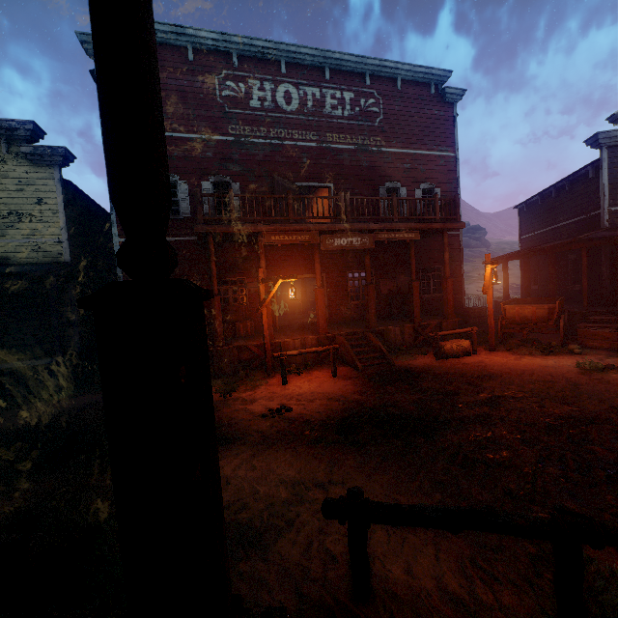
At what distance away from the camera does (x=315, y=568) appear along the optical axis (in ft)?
9.42

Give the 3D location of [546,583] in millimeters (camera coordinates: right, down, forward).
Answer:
(1984, 2299, 2586)

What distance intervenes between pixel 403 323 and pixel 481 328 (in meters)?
5.56

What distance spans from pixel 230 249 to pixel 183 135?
469 cm

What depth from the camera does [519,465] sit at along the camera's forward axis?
4207 mm

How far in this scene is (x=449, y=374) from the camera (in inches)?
339

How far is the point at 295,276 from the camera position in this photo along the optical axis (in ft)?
28.2

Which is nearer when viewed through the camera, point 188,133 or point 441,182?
point 188,133

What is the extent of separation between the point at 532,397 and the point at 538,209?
1656 cm

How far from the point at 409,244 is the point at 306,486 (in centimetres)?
1031

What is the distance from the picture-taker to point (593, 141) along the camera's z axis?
42.4ft

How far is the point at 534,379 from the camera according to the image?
24.9 feet

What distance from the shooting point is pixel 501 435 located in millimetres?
5051

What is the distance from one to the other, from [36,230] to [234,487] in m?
11.9

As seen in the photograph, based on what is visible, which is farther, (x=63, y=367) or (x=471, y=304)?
(x=471, y=304)

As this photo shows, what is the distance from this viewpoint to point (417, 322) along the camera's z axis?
12.3 m

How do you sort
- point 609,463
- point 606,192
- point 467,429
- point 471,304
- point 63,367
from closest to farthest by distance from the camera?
point 609,463 < point 467,429 < point 63,367 < point 606,192 < point 471,304

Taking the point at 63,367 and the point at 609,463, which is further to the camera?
the point at 63,367

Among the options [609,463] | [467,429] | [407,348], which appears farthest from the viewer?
[407,348]

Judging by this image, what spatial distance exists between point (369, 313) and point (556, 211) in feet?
42.6

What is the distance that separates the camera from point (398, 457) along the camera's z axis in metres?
4.67

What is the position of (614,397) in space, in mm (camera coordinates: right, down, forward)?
(6178, 1786, 6246)

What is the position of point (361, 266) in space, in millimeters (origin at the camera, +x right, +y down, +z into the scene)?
(2487, -1985, 14602)
